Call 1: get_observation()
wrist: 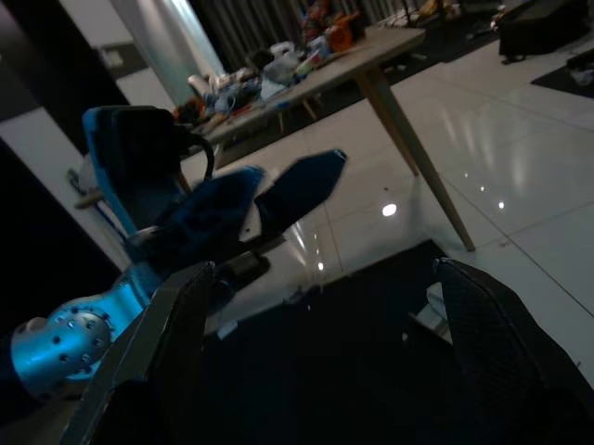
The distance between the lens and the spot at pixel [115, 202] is 20.8 centimetres.
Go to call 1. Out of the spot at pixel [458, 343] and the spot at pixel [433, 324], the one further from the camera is the spot at pixel [433, 324].
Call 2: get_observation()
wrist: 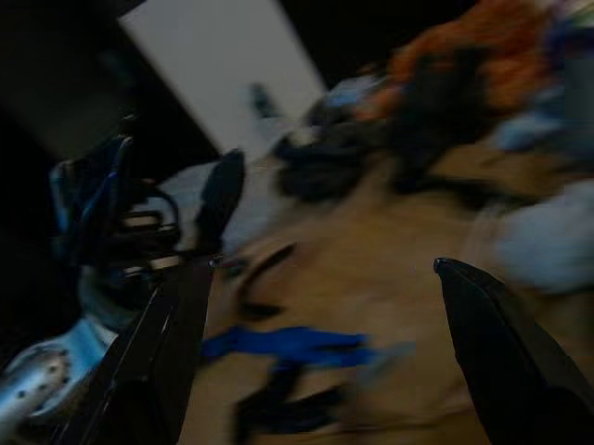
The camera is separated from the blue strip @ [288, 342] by 27.3 centimetres.
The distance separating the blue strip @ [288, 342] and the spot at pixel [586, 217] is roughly 19.6 centimetres.
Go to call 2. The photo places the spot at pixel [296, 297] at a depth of 31.4 centimetres.
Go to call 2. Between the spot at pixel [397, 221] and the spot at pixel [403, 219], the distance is 0.5 centimetres.
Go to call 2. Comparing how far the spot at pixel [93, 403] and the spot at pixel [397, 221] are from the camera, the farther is the spot at pixel [397, 221].
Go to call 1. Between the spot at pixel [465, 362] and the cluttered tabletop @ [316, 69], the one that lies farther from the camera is the cluttered tabletop @ [316, 69].
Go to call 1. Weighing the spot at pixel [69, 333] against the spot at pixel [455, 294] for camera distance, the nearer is the spot at pixel [455, 294].
